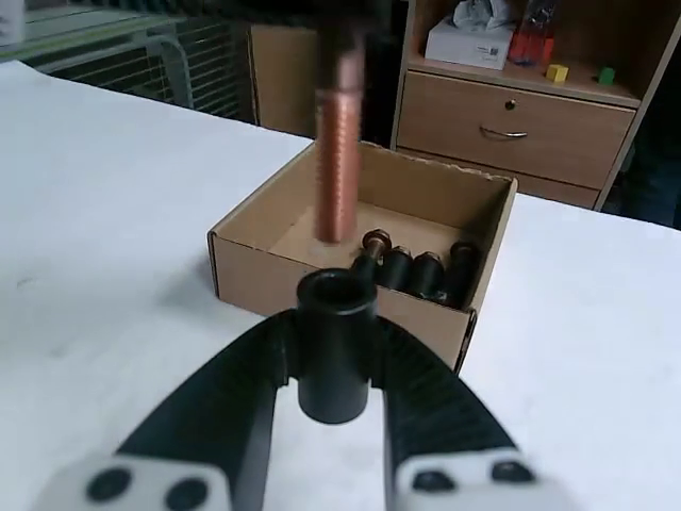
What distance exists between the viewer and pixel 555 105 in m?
0.994

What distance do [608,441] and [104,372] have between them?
257mm

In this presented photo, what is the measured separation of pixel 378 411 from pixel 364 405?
110mm

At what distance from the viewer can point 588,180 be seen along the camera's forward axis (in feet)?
3.442

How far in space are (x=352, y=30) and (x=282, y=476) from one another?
0.601 ft

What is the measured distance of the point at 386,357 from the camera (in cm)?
11.6

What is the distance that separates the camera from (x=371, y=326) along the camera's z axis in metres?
0.123

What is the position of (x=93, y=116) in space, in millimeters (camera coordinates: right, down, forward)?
(-272, -147, 507)

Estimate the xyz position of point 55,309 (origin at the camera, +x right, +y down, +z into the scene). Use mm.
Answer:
(-173, 31, 281)

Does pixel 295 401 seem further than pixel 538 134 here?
No

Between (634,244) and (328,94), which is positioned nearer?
(328,94)

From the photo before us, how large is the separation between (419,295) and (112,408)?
176 mm

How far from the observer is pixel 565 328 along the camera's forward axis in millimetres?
302

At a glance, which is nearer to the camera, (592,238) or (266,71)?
(592,238)

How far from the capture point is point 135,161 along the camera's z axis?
43.5 centimetres

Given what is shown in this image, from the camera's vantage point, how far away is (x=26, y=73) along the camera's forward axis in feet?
1.968

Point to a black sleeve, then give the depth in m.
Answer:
(335, 309), 0.116 m

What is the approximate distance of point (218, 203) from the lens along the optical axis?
0.387 meters
